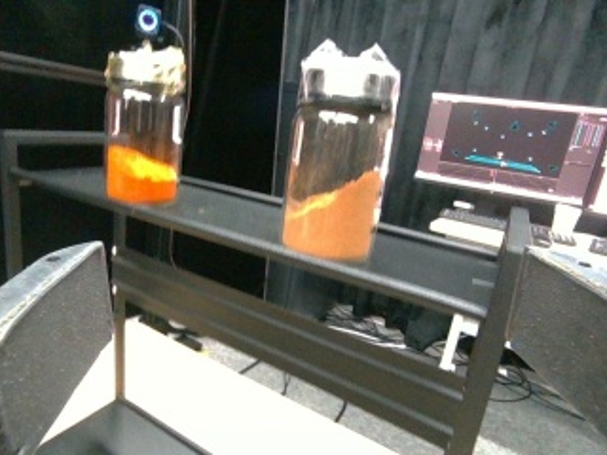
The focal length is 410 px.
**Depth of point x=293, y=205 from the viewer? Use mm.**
About 239 mm.

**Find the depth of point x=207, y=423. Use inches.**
18.8 in, roughly.

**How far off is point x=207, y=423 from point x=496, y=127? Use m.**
Close to 1.809 m.

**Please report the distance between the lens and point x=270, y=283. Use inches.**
About 78.6 in.

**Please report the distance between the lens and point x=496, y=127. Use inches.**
It's about 73.4 in away.

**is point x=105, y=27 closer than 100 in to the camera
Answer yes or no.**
yes

